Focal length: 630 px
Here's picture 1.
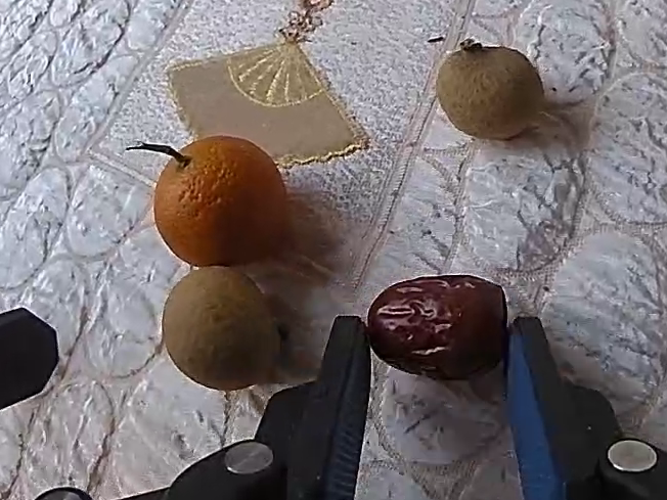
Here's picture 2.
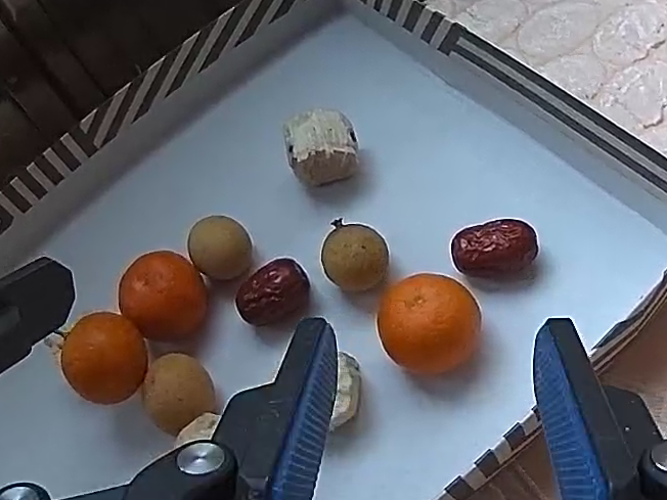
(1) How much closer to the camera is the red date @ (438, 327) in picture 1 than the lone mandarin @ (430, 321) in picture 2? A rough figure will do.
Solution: 0.07 m
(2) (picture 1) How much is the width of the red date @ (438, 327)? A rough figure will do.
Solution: About 0.03 m
